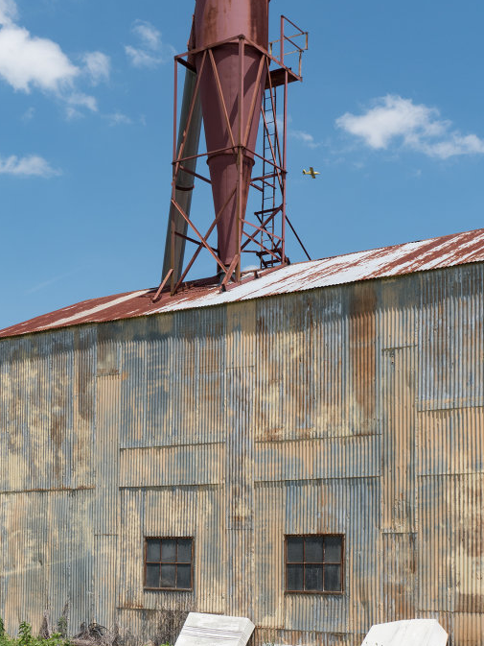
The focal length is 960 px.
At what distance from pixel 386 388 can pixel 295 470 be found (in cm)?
290

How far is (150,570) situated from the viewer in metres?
23.3

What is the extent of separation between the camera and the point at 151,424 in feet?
78.1

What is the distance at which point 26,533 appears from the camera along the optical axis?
84.5ft

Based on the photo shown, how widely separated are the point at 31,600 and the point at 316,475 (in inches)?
364

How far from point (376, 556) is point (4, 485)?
37.9ft

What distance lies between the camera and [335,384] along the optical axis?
21.0 metres

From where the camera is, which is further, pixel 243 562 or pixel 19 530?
pixel 19 530

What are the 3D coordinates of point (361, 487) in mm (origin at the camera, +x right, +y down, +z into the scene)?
(2549, 3487, 20367)

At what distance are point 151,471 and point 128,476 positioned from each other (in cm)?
75

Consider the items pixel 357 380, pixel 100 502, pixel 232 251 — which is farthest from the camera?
pixel 232 251

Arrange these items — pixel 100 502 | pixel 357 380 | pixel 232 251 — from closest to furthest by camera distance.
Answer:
pixel 357 380, pixel 100 502, pixel 232 251

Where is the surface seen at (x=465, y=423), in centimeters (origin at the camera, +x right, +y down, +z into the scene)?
(448, 202, 1921)

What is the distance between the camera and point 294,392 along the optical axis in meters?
21.7

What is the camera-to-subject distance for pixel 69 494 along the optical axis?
2511cm

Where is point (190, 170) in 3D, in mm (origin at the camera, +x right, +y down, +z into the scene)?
(-1679, -4942, 31037)

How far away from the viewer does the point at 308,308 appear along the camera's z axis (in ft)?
71.6

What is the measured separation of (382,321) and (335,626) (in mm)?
6525

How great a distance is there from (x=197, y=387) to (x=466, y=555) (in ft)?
24.9

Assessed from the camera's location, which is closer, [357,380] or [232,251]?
[357,380]

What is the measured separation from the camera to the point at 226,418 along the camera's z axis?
73.9ft

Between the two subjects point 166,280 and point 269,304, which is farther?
point 166,280

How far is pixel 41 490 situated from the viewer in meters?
25.7
